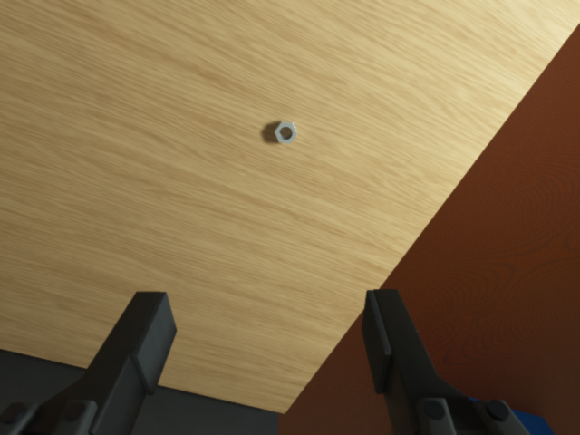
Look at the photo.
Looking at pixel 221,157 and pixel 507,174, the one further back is pixel 507,174.
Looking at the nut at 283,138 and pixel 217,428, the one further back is pixel 217,428.
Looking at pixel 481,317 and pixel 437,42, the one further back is pixel 481,317.
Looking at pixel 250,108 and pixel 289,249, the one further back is pixel 289,249.
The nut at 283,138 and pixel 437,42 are 0.16 m apart.
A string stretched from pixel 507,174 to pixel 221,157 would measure 1.14 m.
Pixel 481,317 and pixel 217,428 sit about 1.35 m from each other.
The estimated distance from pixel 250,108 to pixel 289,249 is 0.17 m.
